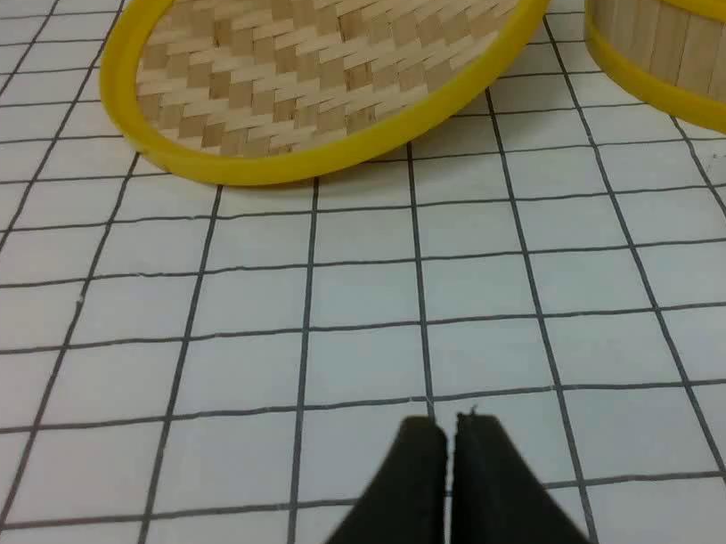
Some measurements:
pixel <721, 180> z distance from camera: 377 millimetres
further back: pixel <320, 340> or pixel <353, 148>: pixel <353, 148>
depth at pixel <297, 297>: 340 millimetres
